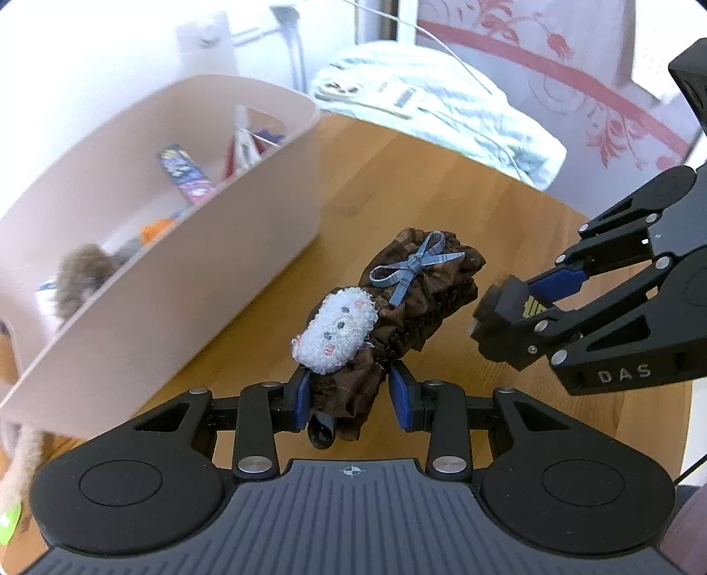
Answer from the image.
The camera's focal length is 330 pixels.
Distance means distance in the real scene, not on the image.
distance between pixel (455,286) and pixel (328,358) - 6 cm
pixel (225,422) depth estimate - 9 cm
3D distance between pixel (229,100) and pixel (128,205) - 17 cm
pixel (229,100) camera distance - 24 cm
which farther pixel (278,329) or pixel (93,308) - Pixel (278,329)
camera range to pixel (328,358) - 12 cm
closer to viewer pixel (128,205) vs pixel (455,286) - Pixel (455,286)
